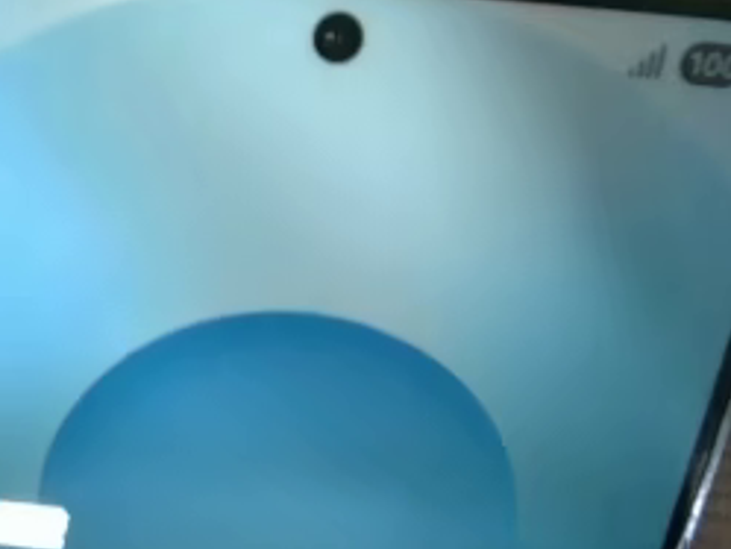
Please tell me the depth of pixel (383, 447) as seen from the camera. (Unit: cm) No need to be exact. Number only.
8
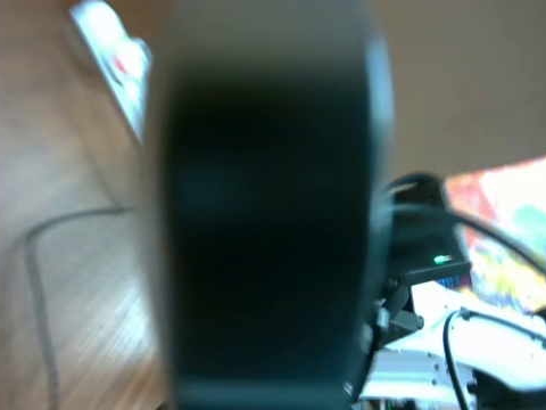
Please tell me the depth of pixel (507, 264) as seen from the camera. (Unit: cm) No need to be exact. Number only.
257
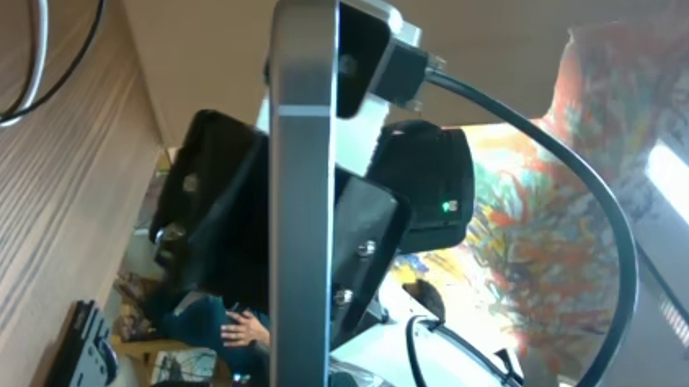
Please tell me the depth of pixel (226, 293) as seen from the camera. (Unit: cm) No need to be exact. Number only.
22
